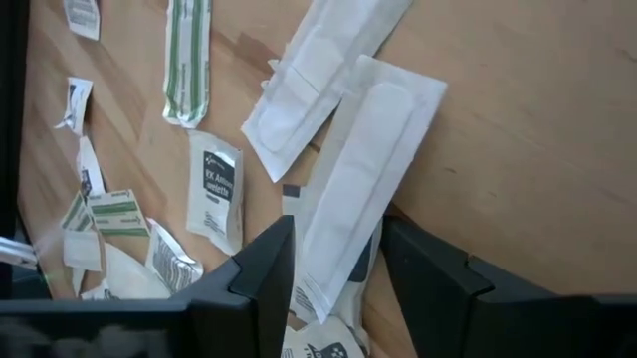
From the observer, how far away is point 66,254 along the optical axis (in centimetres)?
31.8

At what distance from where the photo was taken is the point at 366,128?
0.346 feet

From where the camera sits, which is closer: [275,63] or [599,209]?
[599,209]

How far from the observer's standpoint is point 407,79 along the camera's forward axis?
10.1 cm

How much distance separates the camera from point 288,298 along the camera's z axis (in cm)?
9.1

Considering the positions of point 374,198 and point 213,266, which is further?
point 213,266

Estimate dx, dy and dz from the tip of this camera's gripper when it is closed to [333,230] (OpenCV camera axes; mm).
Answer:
(-5, 0, 3)

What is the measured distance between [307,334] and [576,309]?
4.64 inches

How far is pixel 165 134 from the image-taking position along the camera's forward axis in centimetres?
19.5

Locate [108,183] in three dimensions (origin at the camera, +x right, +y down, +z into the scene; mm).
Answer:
(-162, 5, 251)

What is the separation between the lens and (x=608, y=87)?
7.5 cm

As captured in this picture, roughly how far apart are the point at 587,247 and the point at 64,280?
1.429 ft

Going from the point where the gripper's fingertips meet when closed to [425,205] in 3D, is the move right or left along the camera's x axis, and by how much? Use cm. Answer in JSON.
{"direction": "right", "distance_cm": 2.5}

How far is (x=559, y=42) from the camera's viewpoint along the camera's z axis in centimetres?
8.0

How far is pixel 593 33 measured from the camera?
0.251 feet

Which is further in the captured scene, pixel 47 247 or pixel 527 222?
pixel 47 247

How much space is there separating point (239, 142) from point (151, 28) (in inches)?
4.18

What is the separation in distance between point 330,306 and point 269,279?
60 mm

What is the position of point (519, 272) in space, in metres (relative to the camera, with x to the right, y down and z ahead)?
(0.057, 0.027, 0.090)

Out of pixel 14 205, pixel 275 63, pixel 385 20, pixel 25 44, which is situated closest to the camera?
pixel 385 20

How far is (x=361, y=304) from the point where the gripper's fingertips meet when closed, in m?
0.033

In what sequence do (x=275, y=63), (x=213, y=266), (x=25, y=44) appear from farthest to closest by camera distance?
(x=25, y=44) → (x=213, y=266) → (x=275, y=63)

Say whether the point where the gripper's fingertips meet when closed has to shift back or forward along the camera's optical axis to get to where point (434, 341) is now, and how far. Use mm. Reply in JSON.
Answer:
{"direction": "back", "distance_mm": 35}

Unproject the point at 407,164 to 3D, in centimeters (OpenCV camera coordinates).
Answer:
(2.9, -0.4, 10.2)

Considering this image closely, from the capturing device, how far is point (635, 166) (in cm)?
7.4

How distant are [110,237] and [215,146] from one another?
156 millimetres

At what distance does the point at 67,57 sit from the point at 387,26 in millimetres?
310
